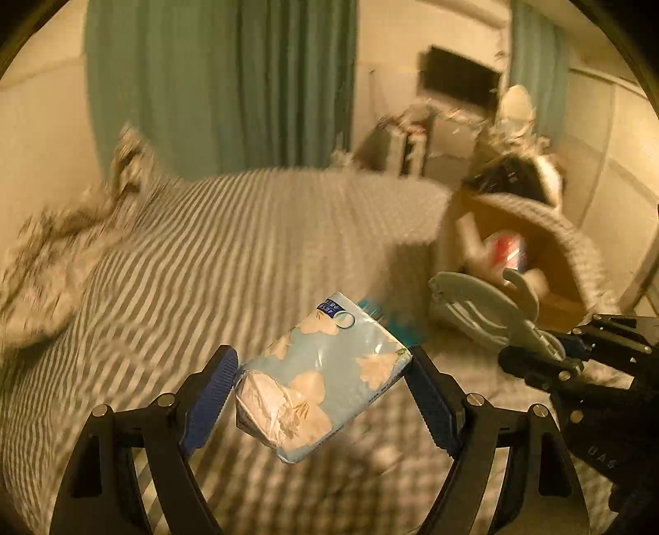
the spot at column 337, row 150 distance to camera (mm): 1973
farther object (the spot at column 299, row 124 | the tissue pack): spot at column 299, row 124
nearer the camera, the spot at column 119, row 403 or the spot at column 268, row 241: spot at column 119, row 403
